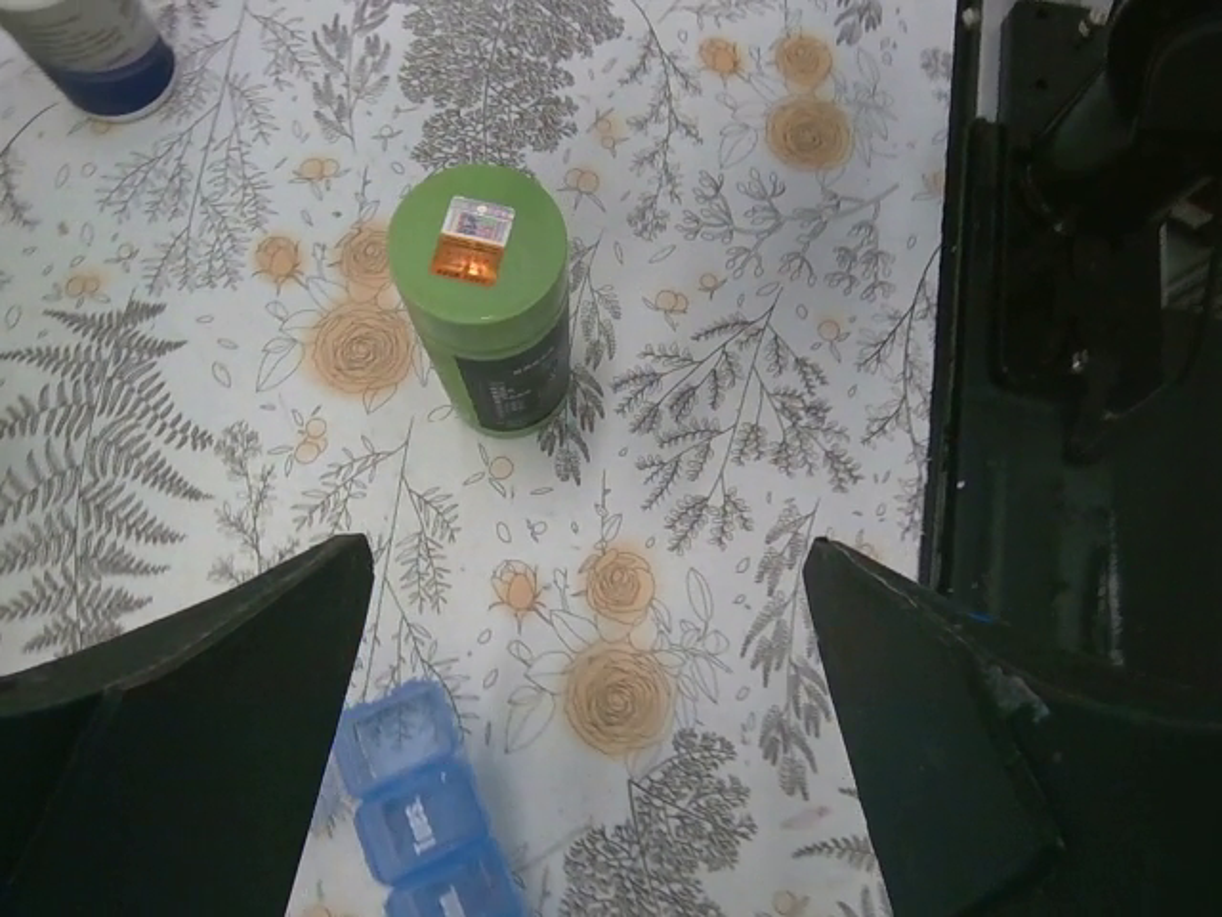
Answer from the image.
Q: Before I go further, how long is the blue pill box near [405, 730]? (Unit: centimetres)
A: About 4.0 centimetres
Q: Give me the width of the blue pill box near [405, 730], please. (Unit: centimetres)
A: About 2.5 centimetres
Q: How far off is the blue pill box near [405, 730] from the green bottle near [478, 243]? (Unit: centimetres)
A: About 16.3 centimetres
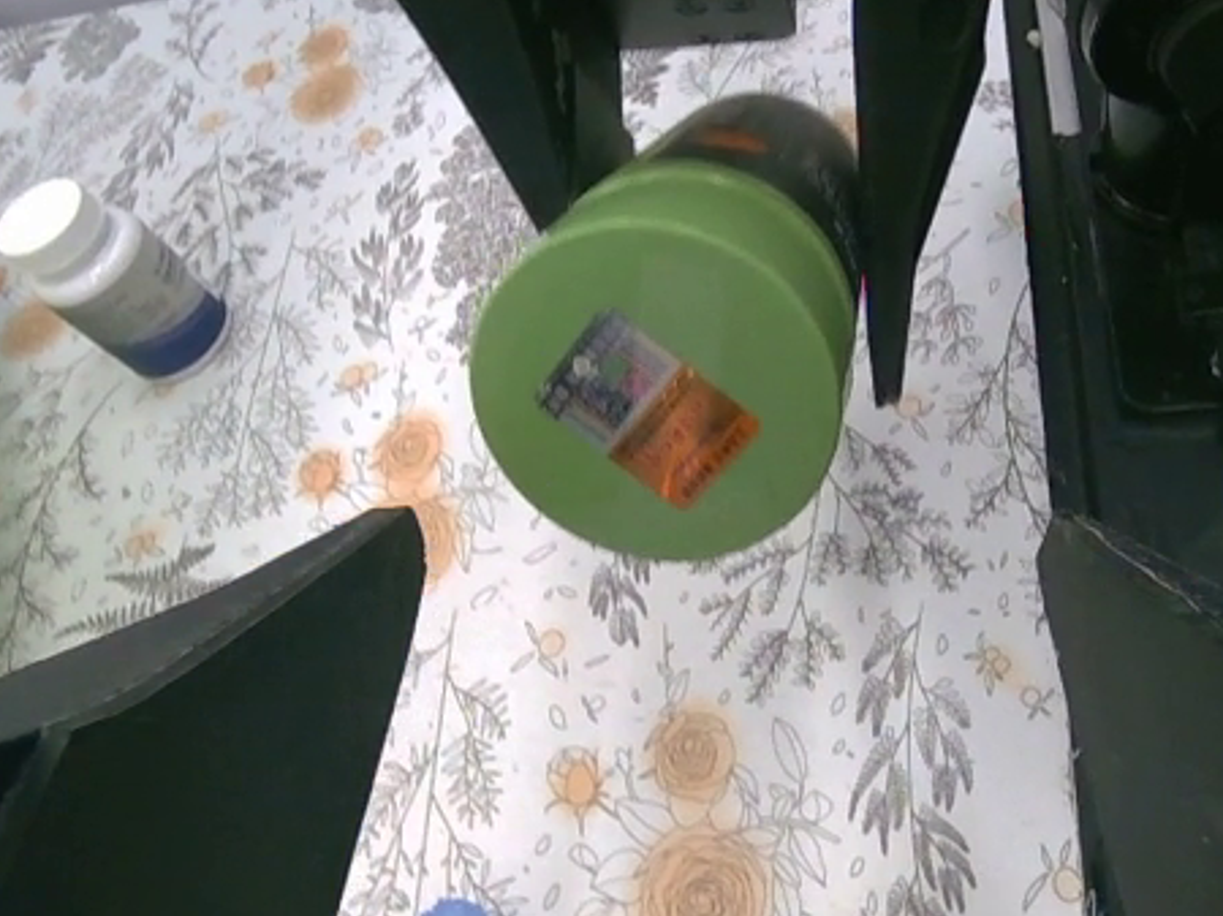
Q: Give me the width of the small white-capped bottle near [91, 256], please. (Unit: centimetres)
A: About 4.9 centimetres
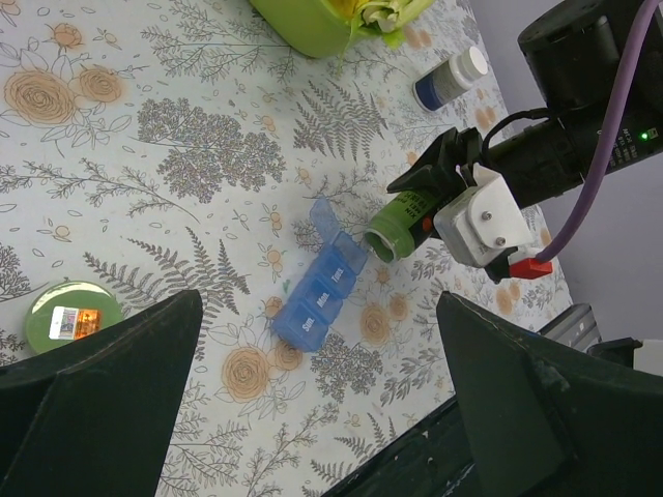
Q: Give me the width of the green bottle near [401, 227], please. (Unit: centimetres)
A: About 4.5 centimetres
